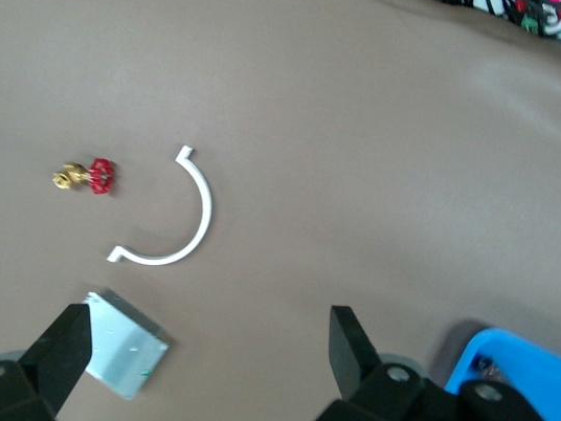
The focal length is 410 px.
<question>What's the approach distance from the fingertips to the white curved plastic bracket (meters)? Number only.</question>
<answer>0.403</answer>
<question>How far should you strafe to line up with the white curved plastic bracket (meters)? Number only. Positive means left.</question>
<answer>+0.154</answer>
